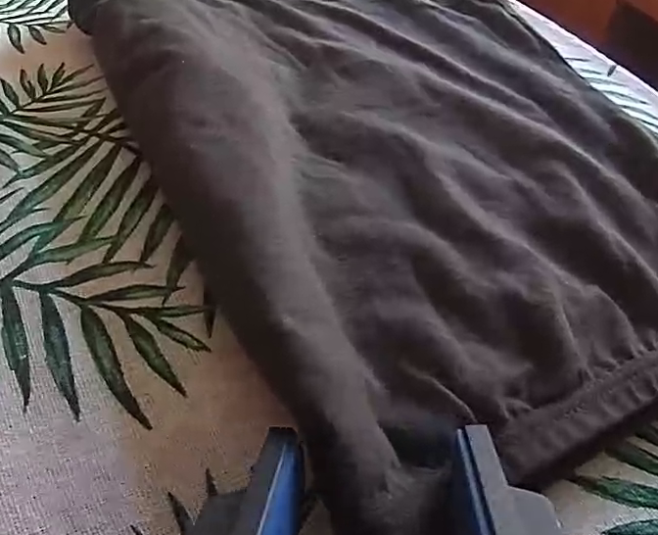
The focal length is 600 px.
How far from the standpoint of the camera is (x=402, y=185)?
0.591 ft

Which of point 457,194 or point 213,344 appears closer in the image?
point 213,344

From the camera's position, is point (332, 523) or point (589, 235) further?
point (589, 235)

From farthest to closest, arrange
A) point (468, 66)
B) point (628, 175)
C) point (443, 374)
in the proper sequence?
1. point (468, 66)
2. point (628, 175)
3. point (443, 374)

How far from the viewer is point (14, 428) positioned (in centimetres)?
12.3

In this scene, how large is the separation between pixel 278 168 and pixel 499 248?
0.066 meters

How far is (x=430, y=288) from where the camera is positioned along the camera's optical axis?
0.153 metres

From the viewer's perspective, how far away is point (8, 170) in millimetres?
182

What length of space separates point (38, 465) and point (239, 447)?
4.6cm

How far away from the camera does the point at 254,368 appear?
143 mm

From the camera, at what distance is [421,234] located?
16.4 cm

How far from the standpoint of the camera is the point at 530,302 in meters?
0.150

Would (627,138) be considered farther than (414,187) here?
Yes

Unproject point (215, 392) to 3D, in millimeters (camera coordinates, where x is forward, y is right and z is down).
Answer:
(138, -27, 29)

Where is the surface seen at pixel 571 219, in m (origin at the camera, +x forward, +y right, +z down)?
(0.177, 0.075, -0.015)

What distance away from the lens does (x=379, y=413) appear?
12.8cm

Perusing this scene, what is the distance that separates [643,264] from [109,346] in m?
0.154

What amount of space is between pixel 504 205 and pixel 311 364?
8.8 centimetres

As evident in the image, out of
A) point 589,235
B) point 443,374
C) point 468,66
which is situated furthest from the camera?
point 468,66

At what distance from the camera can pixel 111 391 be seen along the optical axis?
0.134 metres

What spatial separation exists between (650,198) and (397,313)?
0.115 m

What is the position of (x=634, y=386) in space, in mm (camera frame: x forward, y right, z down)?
(140, 78, 30)

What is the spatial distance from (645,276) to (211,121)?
5.38 inches
